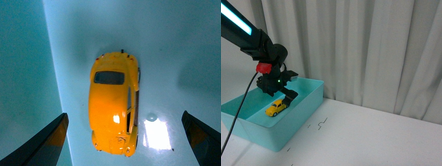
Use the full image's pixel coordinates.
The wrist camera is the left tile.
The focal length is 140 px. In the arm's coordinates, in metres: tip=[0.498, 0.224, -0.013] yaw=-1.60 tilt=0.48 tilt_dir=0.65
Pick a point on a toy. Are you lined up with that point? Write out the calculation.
Toy: pixel (113, 101)
Going straight down, the gripper lands at: (122, 113)
Offset right in the image ≈ -0.007 m
Offset up in the image ≈ 0.008 m
Image right, in the arm's axes = (cos(yaw), sin(yaw)) = (cos(-1.60), sin(-1.60)) = (-0.029, -1.000)
Image up, in the arm's axes = (-sin(yaw), cos(yaw)) = (1.000, -0.029)
Move = offset right · image right + offset up · image up = -0.007 · (-0.029, -1.000) + 0.008 · (1.000, -0.029) = (0.008, 0.007) m
New position = tip + move = (0.498, 0.224) + (0.008, 0.007) = (0.506, 0.231) m
Length of the move = √(0.008² + 0.007²) = 0.011 m
Lined up (within 0.02 m)? 0.011 < 0.02, so yes
